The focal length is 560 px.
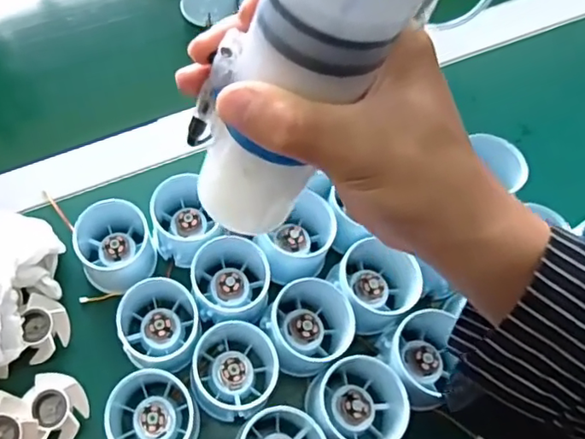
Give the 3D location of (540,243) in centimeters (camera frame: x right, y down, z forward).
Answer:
(9.8, 0.8, 24.8)

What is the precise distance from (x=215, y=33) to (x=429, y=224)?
120mm

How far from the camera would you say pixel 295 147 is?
209 millimetres

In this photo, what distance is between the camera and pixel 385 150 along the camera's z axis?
0.221 meters

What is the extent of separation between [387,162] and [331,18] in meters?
0.063

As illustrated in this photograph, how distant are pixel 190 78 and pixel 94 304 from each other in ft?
0.720

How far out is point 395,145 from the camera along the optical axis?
224 millimetres

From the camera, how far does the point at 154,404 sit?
1.178ft

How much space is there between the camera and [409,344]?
39.8 cm

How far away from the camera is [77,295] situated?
39.6cm

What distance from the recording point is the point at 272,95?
20.7 centimetres

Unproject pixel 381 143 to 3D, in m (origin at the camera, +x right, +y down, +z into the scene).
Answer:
(0.033, -0.030, 0.221)

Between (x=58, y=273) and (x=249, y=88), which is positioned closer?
(x=249, y=88)

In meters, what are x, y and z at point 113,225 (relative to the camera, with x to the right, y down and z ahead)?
(-0.136, 0.004, 0.410)

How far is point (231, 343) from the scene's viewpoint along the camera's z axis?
396 millimetres

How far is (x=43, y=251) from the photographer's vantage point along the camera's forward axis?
38.0 cm

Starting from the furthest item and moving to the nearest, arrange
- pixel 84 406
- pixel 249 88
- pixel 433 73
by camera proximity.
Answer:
pixel 84 406 → pixel 433 73 → pixel 249 88

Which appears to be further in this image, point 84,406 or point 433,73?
point 84,406

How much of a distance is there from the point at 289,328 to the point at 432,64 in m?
0.212

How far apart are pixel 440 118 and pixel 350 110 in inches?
1.69

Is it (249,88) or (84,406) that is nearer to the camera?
(249,88)

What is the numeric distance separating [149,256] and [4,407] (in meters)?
0.137

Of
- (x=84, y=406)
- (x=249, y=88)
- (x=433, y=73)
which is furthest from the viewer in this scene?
(x=84, y=406)
